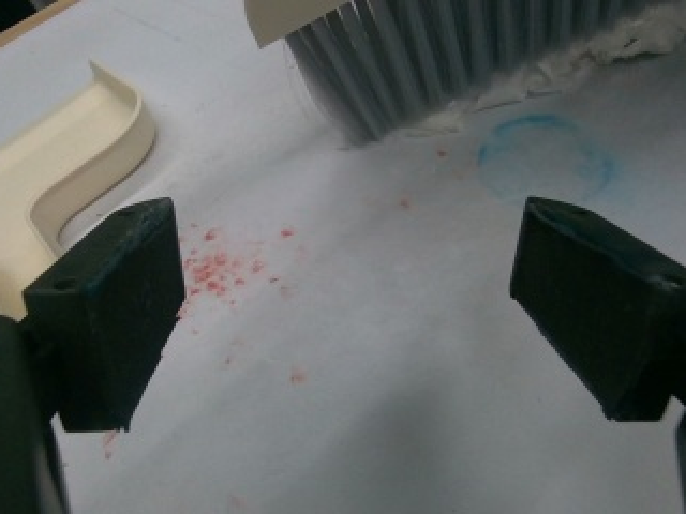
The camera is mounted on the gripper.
Tell me which of the brush bristles at pixel (384, 65) and the cream dustpan at pixel (1, 180) is more distant from the lens.
[A] the cream dustpan
[B] the brush bristles
Answer: A
Which one is farther, camera-wise: point (616, 410) or point (324, 93)?
[A] point (616, 410)
[B] point (324, 93)
Answer: B
Range to point (174, 249)?
[A] 3.3 cm
[B] 10.3 cm
[C] 7.1 cm
[D] 4.9 cm
Answer: B
Can you tell how far point (393, 247) is from the camera?
[A] 16.4 cm
[B] 34.9 cm
Answer: A
Please tell me the depth of point (56, 343) as seen from the camera.
[A] 12.8 cm
[B] 7.1 cm
Answer: B
Nearer to camera: point (101, 392), or point (404, 335)?
[A] point (404, 335)
[B] point (101, 392)
Answer: B
What's the length of the vector from the cream dustpan at pixel (1, 180) to the brush bristles at pixel (384, 65)?
[A] 10.4 cm
[B] 20.8 cm
Answer: B
